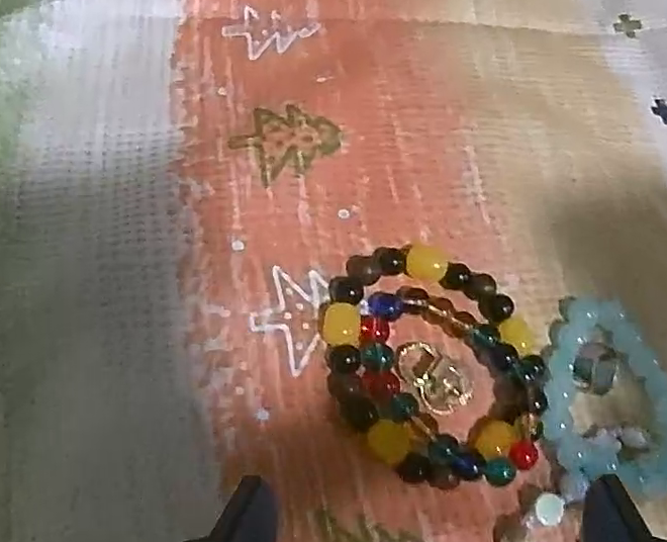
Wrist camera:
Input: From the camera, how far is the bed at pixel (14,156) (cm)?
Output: The bed at pixel (14,156) sits about 21.7cm away.
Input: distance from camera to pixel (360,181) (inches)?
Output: Its depth is about 9.0in.
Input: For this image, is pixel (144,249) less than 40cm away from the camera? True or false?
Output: True.
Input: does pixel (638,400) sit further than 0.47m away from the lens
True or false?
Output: False.
